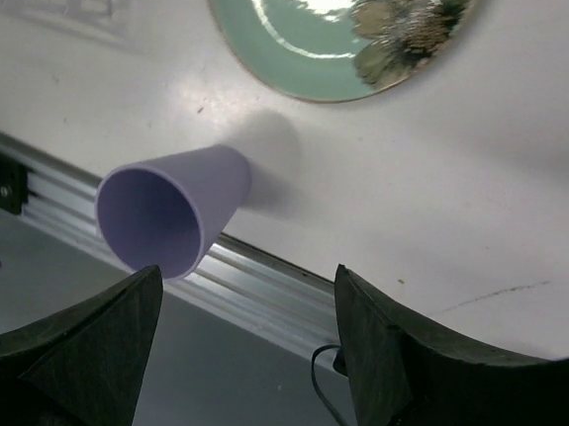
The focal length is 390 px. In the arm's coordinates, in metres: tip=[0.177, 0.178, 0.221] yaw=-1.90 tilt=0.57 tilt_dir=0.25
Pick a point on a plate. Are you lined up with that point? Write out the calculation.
Plate: at (331, 43)
Going straight down, the gripper lands at: (339, 157)
Gap right in the picture ≈ -0.011 m
Gap up in the picture ≈ 0.088 m
Picture right, in the arm's axes = (cos(yaw), sin(yaw)) = (cos(-1.90), sin(-1.90)) = (-0.323, -0.946)
Picture up, in the arm's axes = (-sin(yaw), cos(yaw)) = (0.946, -0.323)
Move = gap right · picture right + gap up · picture up = -0.011 · (-0.323, -0.946) + 0.088 · (0.946, -0.323) = (0.087, -0.018) m
Target = tip + move = (0.177, 0.178) + (0.087, -0.018) = (0.264, 0.160) m
Distance to move = √(0.087² + (-0.018)²) = 0.089 m
Lined up (within 0.02 m)? 0.089 ≥ 0.02, so no
